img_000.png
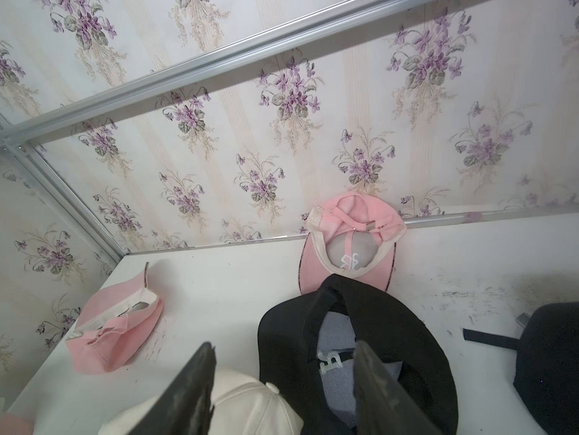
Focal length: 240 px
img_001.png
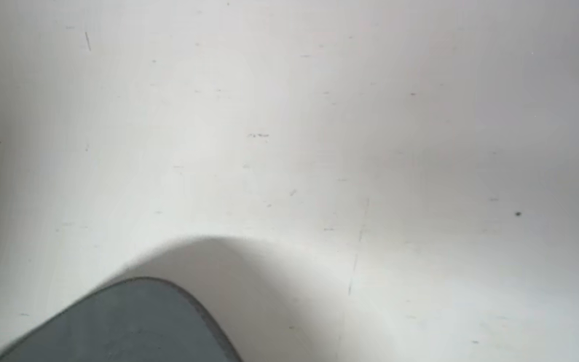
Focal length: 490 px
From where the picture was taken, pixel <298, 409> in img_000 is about 32.8 cm away.
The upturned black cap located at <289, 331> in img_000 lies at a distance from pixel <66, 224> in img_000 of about 69.8 cm.
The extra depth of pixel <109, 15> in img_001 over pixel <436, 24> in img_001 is 3.0 cm.
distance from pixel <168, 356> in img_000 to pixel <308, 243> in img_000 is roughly 33.8 cm
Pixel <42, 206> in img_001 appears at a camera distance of 21.7 cm.
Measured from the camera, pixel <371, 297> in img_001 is 18.4 cm away.
